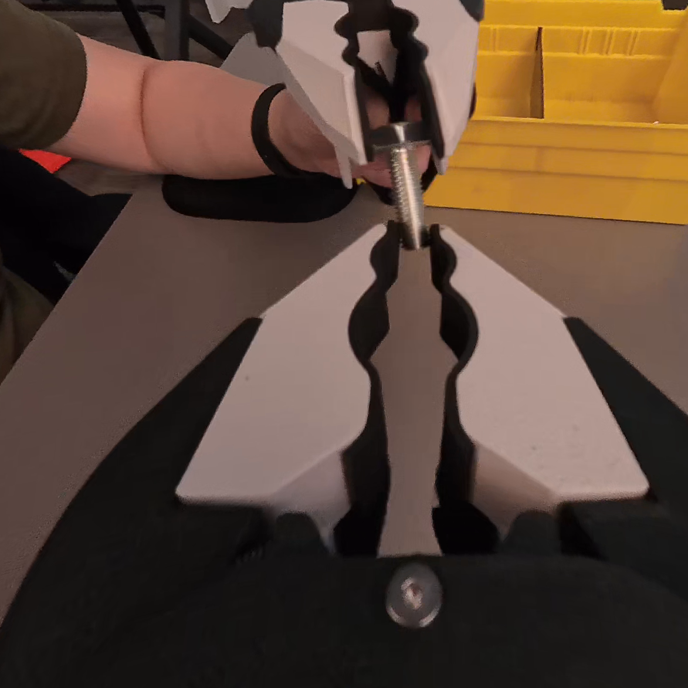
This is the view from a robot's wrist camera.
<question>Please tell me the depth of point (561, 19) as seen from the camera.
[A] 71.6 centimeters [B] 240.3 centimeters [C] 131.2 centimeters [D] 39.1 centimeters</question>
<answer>[D]</answer>
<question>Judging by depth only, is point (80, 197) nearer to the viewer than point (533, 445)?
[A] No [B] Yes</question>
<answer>[A]</answer>
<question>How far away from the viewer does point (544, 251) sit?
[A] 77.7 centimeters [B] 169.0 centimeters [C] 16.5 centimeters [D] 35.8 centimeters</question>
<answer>[D]</answer>
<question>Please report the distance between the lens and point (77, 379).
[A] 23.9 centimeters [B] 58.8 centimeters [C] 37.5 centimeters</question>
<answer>[C]</answer>
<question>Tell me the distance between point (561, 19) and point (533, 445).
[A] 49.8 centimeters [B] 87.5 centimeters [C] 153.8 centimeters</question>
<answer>[A]</answer>
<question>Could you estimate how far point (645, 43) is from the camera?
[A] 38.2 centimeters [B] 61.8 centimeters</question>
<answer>[A]</answer>
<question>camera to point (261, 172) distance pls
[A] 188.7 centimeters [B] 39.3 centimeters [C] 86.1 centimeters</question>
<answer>[B]</answer>
